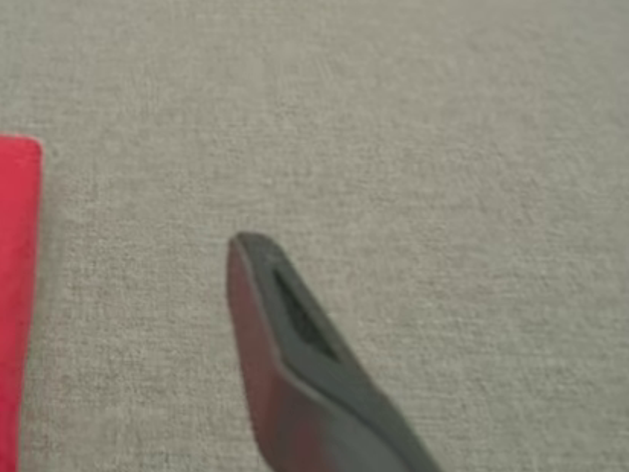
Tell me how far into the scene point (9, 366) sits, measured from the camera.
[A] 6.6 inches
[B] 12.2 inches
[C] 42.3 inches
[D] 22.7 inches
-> [A]
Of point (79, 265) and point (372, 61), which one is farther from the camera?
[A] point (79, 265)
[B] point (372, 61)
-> [B]
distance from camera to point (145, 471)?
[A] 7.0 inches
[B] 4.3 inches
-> [A]
